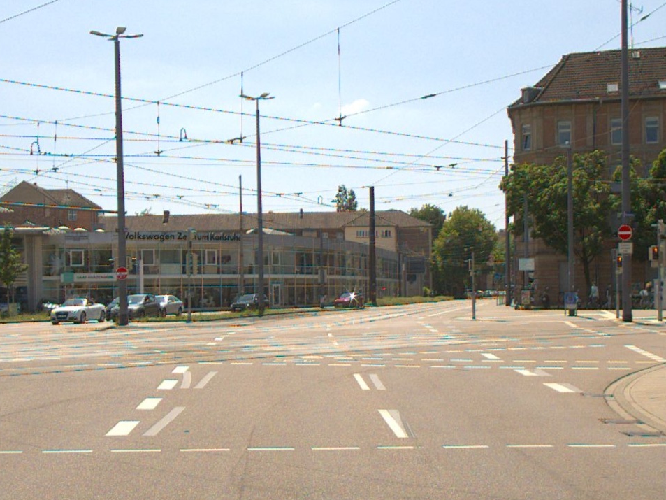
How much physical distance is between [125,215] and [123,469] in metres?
46.5

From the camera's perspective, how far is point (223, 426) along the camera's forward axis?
44.6 ft

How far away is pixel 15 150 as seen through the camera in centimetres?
3125

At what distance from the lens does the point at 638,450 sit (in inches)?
464

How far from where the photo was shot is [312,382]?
19606 mm

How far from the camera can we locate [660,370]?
22.5m

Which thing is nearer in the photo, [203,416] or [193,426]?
[193,426]

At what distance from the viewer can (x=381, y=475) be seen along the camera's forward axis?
9957 millimetres

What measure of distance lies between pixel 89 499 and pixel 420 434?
5582 mm

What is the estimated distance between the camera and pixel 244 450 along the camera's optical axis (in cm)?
1152

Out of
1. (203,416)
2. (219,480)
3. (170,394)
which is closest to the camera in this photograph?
(219,480)

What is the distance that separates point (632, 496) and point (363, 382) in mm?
11073

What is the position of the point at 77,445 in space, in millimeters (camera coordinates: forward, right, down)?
(11747, -2702, 1967)

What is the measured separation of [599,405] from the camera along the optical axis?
644 inches

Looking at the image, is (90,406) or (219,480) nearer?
(219,480)

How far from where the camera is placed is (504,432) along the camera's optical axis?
1329cm

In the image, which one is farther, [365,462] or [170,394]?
[170,394]

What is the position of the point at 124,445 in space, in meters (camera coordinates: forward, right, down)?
(11.87, -2.23, 1.98)

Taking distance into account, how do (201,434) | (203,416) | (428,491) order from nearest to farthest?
1. (428,491)
2. (201,434)
3. (203,416)

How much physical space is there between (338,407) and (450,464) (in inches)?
212

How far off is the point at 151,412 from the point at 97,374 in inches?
248

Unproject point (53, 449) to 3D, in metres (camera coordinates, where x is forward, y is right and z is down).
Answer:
(11.44, -2.88, 1.96)

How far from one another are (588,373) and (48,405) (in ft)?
35.6
